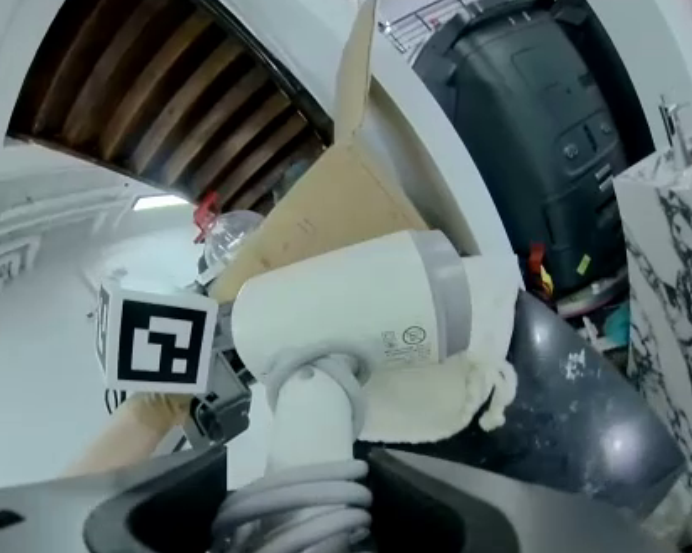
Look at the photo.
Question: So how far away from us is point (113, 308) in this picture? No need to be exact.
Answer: Maybe 10 cm.

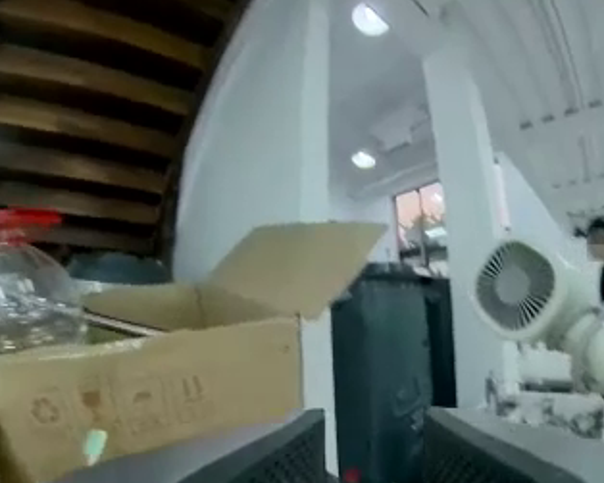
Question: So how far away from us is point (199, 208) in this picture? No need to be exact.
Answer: Maybe 178 cm.

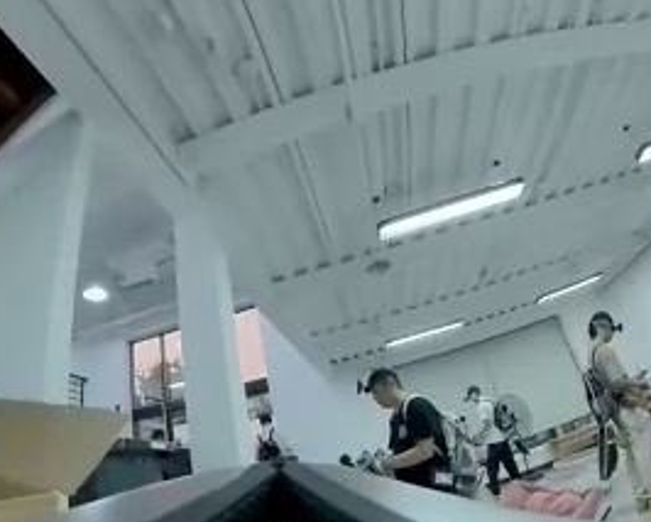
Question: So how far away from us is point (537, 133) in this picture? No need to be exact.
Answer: Maybe 273 cm.

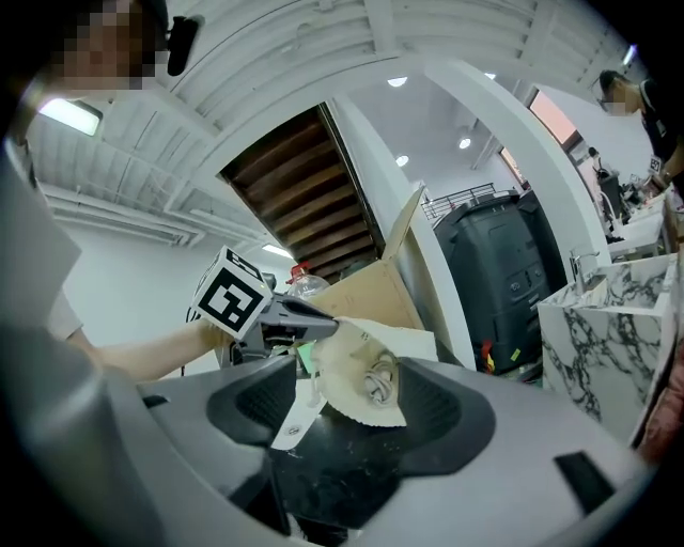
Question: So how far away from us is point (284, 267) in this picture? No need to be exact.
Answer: Maybe 425 cm.

